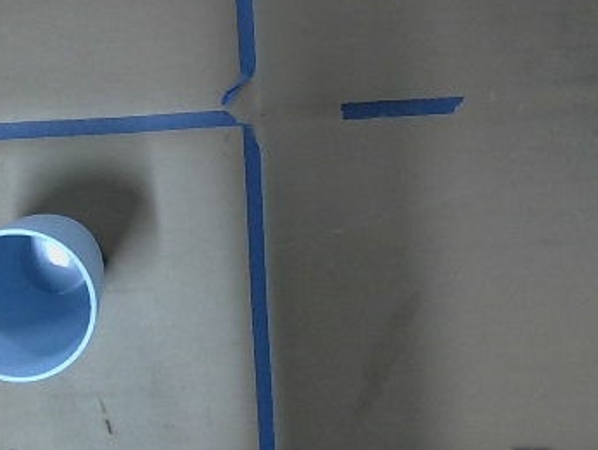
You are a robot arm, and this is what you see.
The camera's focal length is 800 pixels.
[request] Give me the range from the camera to the surface at (146, 421). (in centimetres) Roughly is fine.
[reply] 52 cm
[request] camera to the surface at (108, 257) distance pls
(in centimetres) Roughly is fine.
[reply] 50 cm
[request] What's the depth of the surface at (562, 272) in this frame? (in centimetres) Roughly is fine.
[reply] 53 cm
[request] From where this photo was taken, how far away is the surface at (356, 229)? (in centimetres) Roughly is fine.
[reply] 51 cm
[request] What is the distance between the camera and the surface at (436, 378)? (in centimetres) Roughly is fine.
[reply] 54 cm
